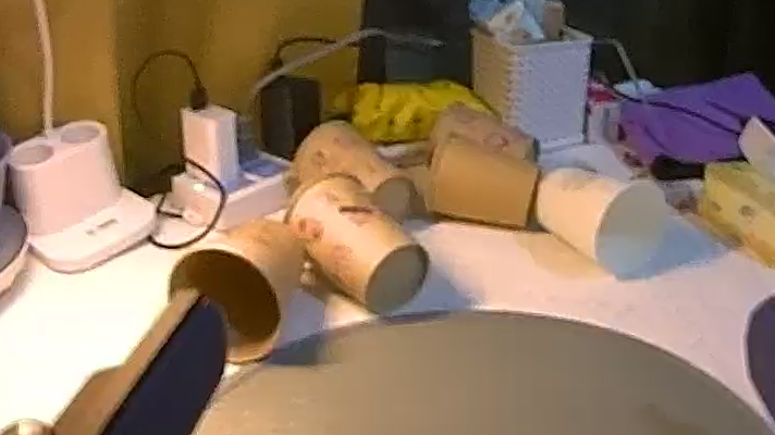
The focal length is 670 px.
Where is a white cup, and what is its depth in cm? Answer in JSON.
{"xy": [609, 219], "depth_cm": 45.0}
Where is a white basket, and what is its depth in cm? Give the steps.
Pixel: (537, 86)
Edges: (474, 87), (587, 87)
Size in pixels = 587 - 474 = 113 px
Physical size: about 11.8 cm
Depth = focal length * physical size / size in pixels = 670 * 11.8 / 113 = 70.0 cm
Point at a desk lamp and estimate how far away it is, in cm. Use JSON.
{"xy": [71, 198], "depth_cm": 44.0}
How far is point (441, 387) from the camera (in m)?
0.347
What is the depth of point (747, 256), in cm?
49.3
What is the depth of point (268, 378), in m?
0.337
